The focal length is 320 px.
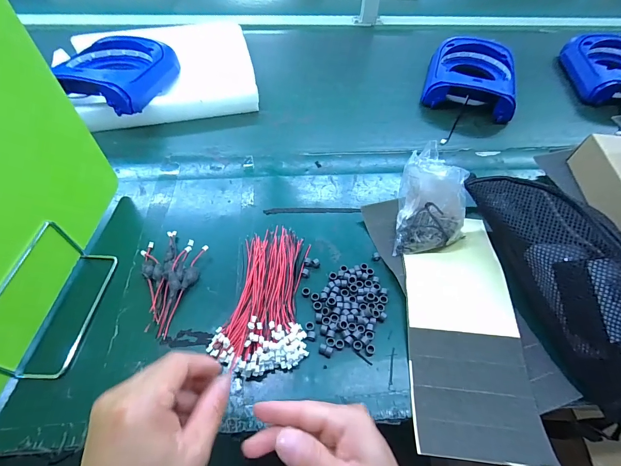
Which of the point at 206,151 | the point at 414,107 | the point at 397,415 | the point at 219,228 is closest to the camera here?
the point at 397,415

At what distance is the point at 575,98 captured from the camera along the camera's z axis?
656mm

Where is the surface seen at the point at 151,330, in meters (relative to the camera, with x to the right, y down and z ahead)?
(-0.178, 0.109, 0.357)

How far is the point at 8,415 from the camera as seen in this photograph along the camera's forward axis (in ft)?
1.053

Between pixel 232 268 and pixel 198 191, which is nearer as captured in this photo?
pixel 232 268

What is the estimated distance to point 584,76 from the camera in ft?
2.121

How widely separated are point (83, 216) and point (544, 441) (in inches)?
22.74

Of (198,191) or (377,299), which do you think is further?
(198,191)

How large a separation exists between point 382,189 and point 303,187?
123mm

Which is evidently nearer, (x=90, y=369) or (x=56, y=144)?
(x=90, y=369)

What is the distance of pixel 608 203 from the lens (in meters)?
0.406

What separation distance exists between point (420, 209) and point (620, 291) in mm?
204

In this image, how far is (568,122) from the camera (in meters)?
0.639

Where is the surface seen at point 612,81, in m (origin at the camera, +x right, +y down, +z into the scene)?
(0.566, -0.284, 0.600)

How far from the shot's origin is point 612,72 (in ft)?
2.015

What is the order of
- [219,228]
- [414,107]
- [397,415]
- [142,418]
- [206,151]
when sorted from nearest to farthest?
1. [142,418]
2. [397,415]
3. [219,228]
4. [206,151]
5. [414,107]

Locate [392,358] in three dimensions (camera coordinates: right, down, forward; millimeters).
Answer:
(90, 137, 350)

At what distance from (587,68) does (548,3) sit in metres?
1.207

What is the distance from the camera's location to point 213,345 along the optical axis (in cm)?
34.7

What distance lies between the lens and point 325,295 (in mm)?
385

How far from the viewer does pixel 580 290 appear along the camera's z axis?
0.326m

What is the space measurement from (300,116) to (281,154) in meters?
0.119

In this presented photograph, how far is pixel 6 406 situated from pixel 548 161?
29.97 inches
